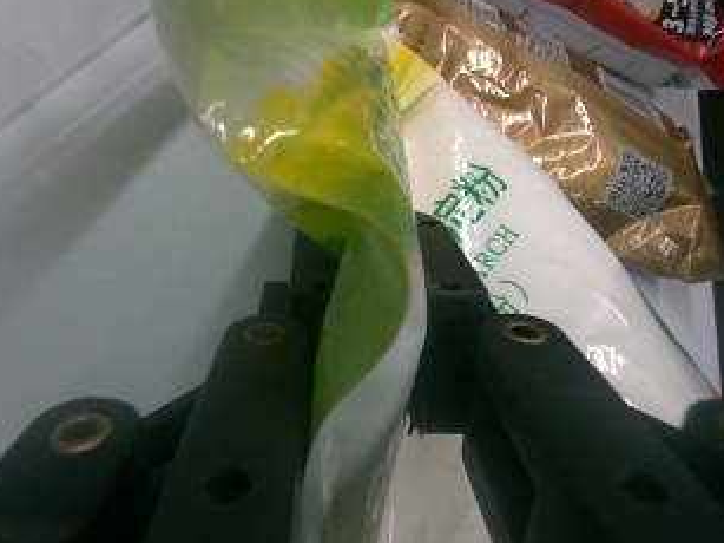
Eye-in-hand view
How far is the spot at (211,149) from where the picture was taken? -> 14.5 centimeters.
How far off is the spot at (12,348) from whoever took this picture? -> 10.0 centimeters.
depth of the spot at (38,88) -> 12.7 centimeters.
